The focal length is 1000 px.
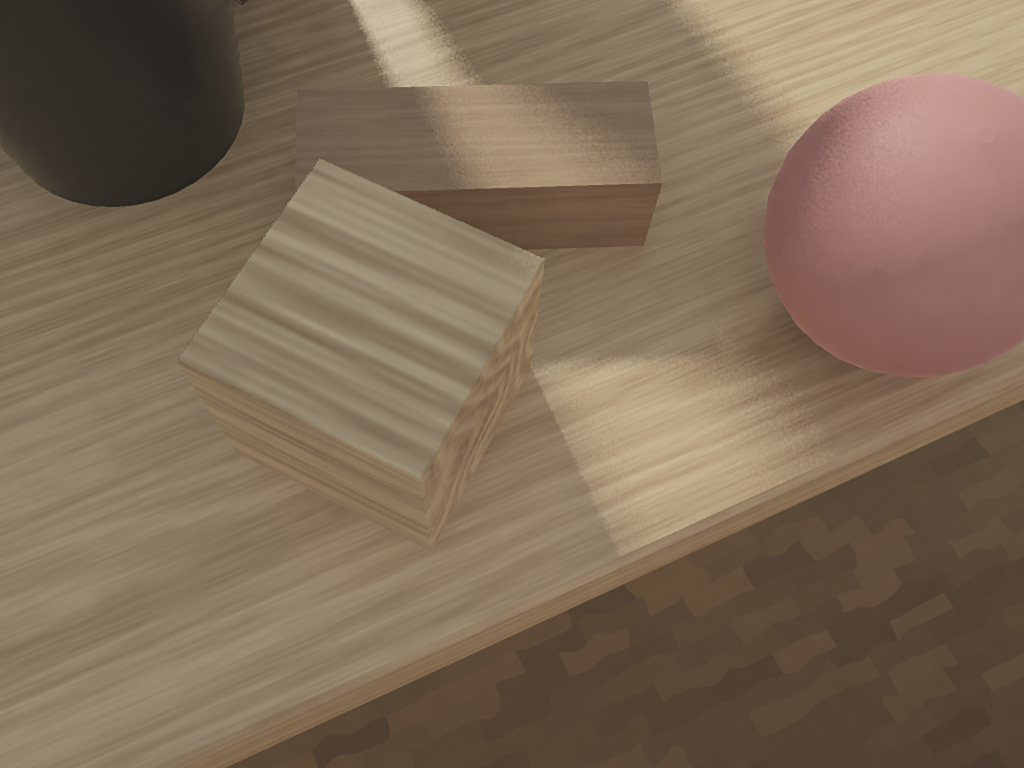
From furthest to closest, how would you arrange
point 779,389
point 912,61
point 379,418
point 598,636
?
point 598,636 > point 912,61 > point 779,389 > point 379,418

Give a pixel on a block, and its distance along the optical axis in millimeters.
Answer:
(499, 155), 236 millimeters

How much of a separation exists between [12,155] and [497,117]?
119 mm

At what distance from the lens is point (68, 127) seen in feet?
0.73

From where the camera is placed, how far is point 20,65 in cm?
20.0

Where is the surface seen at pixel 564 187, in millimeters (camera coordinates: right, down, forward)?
(12, -46, 233)

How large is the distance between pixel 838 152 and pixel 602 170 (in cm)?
5.4

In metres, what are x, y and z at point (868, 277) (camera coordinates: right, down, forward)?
(0.072, -0.021, 0.201)

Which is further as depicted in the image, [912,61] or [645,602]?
[645,602]

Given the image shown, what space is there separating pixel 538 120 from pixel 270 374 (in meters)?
0.10

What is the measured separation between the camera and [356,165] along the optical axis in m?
0.23

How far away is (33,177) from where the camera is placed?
0.835 feet

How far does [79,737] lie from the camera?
207 mm

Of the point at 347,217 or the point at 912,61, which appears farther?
the point at 912,61

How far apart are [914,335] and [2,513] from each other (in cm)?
20.2

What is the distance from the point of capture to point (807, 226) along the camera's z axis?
20.9 cm

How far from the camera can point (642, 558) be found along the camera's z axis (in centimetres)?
22.9

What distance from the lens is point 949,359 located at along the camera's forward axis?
0.690 feet
